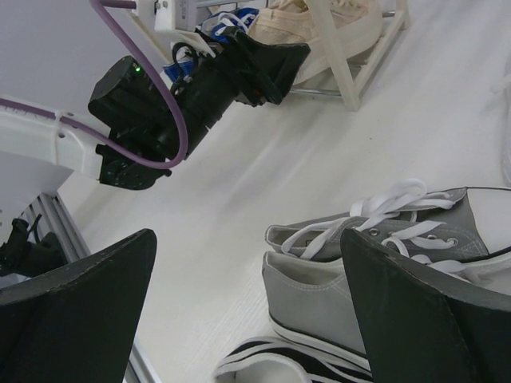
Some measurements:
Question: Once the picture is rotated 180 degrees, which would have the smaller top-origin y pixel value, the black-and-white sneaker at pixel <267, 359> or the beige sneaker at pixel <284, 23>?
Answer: the black-and-white sneaker

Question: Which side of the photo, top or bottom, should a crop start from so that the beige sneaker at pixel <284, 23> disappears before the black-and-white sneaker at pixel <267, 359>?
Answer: top

